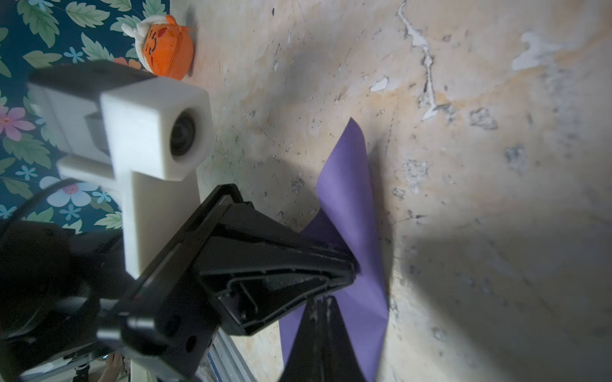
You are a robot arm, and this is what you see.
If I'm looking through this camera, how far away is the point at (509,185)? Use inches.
3.1 inches
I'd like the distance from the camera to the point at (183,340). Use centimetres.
10.0 centimetres
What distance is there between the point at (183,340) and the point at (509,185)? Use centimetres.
15.1 centimetres
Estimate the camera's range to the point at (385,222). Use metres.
0.114 metres
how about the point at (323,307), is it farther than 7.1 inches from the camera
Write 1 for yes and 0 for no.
0
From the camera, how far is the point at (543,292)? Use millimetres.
73 millimetres
